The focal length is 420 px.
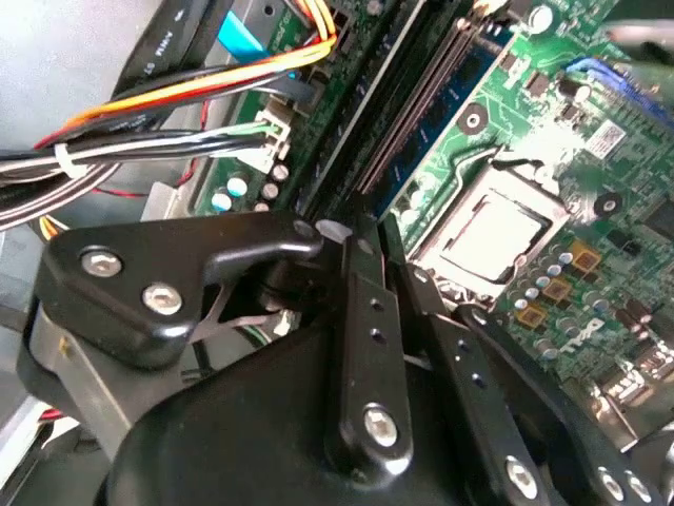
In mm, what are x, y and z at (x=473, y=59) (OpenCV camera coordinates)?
(46, -64, 139)

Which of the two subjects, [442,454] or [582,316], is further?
[582,316]

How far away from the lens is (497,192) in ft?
0.561

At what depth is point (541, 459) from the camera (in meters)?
0.092

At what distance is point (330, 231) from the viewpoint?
133mm

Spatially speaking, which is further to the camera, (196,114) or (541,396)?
(196,114)

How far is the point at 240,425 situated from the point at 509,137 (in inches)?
5.82

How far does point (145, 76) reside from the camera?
0.105 metres

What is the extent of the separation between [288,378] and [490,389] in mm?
42

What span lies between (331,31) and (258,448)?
10.8 centimetres

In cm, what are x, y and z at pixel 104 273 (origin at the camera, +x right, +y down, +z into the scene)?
(-4.0, 0.4, 7.2)

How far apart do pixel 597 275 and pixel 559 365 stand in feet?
0.196

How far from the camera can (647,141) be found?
165 mm

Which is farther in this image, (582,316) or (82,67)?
(582,316)

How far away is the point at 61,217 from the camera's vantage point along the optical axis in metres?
0.190

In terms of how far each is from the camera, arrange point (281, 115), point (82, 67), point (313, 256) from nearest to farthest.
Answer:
1. point (313, 256)
2. point (281, 115)
3. point (82, 67)

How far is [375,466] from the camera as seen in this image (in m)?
0.061

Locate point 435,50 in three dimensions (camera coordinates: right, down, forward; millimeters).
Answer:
(34, -68, 142)

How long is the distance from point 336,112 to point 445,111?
0.039m

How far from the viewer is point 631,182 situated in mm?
174

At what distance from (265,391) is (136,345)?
0.074 ft

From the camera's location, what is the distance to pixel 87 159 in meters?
0.110

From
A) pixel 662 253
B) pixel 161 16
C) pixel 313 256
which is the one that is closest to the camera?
pixel 161 16
